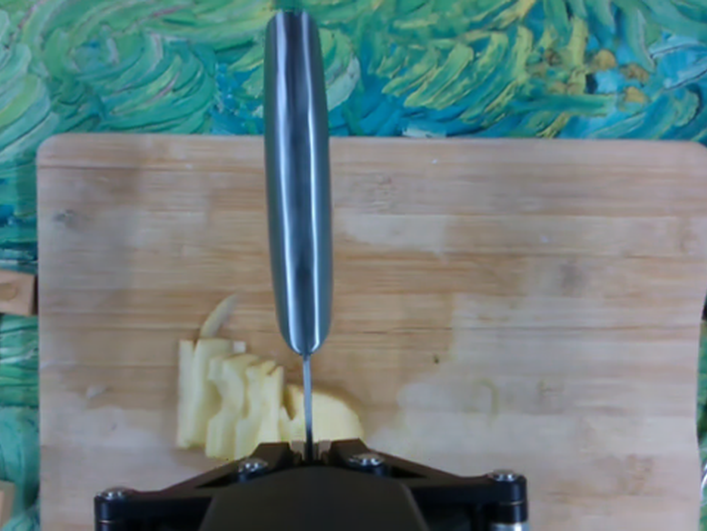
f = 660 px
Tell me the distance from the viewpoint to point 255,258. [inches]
It's about 13.3 in away.
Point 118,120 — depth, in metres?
It's about 0.349 m away.
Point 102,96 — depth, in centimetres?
Its depth is about 35.0 cm.
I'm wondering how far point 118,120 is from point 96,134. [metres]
I'd say 0.018 m.
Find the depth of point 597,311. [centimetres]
It's 34.1 cm away.
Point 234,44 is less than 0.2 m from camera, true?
No.
